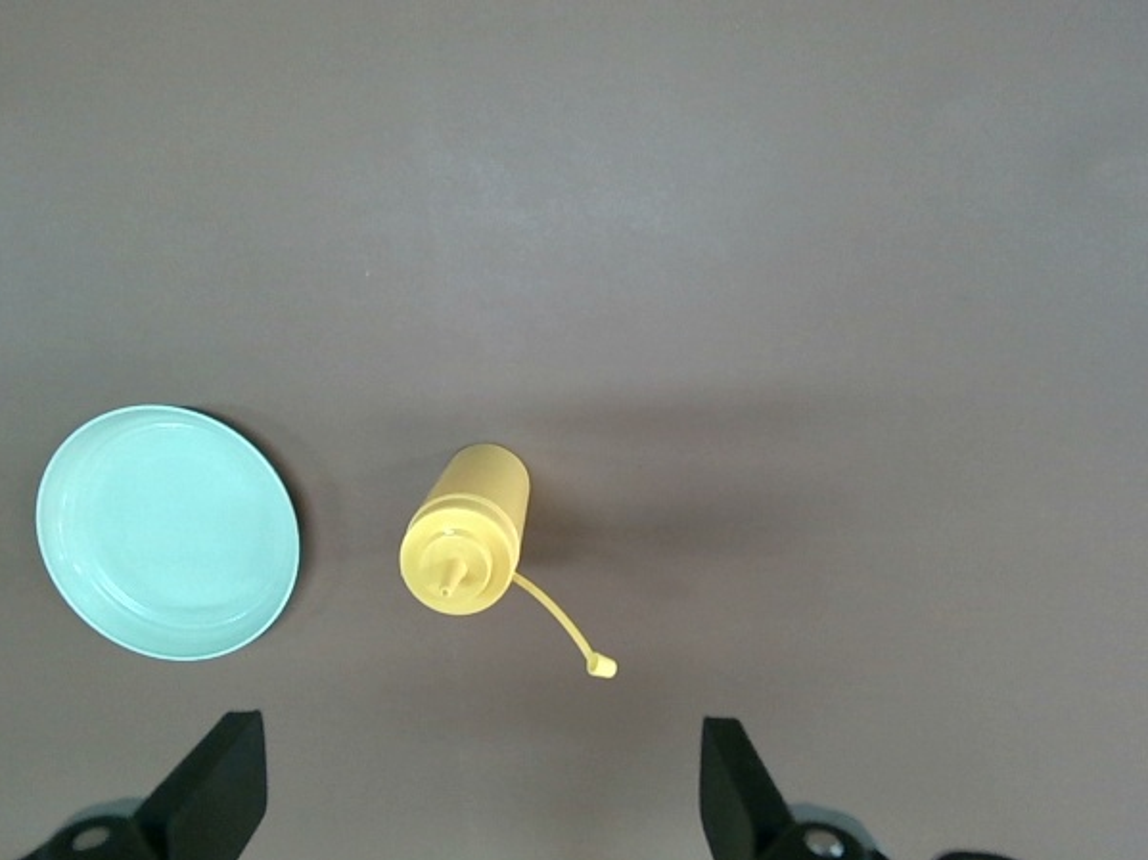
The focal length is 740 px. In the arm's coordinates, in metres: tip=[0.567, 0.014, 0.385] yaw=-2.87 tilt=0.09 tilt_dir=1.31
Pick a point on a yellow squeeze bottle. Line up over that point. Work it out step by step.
Yellow squeeze bottle: pixel (460, 550)
Spot straight below the gripper: (544, 441)
Offset right in the image ≈ -0.038 m
Offset up in the image ≈ -0.029 m
Image right, in the arm's axes = (cos(yaw), sin(yaw)) = (cos(-2.87), sin(-2.87)) = (-0.963, -0.268)
Image up, in the arm's axes = (-sin(yaw), cos(yaw)) = (0.268, -0.963)
Move = offset right * image right + offset up * image up = -0.038 * (-0.963, -0.268) + (-0.029) * (0.268, -0.963) = (0.029, 0.038) m
Target = tip + move = (0.567, 0.014) + (0.029, 0.038) = (0.596, 0.052) m
Distance to move = sqrt(0.029^2 + 0.038^2) = 0.048 m
Lined up already (within 0.02 m)? 0.048 >= 0.02, so no
